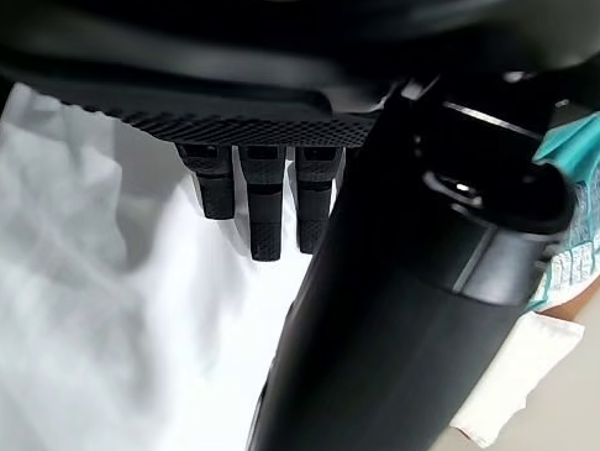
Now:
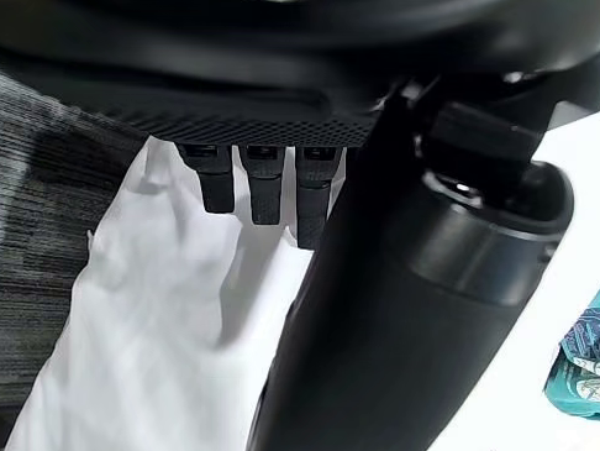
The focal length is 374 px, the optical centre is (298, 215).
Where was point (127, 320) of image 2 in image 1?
[26, 253]
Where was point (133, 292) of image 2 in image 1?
[29, 223]
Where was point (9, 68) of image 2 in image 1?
on the gripper
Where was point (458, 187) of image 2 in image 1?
on the gripper
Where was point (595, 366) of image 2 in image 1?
hidden
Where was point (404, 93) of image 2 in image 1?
on the gripper
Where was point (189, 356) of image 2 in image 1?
[94, 281]
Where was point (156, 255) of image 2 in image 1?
[49, 182]
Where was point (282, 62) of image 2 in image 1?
on the gripper
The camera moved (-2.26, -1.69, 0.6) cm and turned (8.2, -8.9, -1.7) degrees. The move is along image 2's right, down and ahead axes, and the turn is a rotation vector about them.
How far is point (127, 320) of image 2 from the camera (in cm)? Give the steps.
Same point in image 1: (26, 253)
Lens distortion: small
Corrected for the turn = (26, 253) rotated by (-8.2, 8.9, 1.7) degrees = (100, 295)
Shift in x = 100 - 127 = -27 px
Pixels from centre = 100 - 298 = -198 px
Depth = (focal length × move right - pixels from centre × move ahead) / shift = (374 × (-2.26) - (-198) × 0.6) / (-27) = (-845.24 - (-118.8)) / (-27) = -726.44 / (-27) = 26.9 cm
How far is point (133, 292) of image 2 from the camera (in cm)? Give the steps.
Same point in image 1: (29, 223)
Lens distortion: small
Corrected for the turn = (29, 223) rotated by (-8.2, 8.9, 1.7) degrees = (106, 267)
Shift in x = 106 - 133 = -27 px
Pixels from centre = 106 - 298 = -192 px
Depth = (focal length × move right - pixels from centre × move ahead) / shift = (374 × (-2.26) - (-192) × 0.6) / (-27) = (-845.24 - (-115.2)) / (-27) = -730.04 / (-27) = 27.0 cm
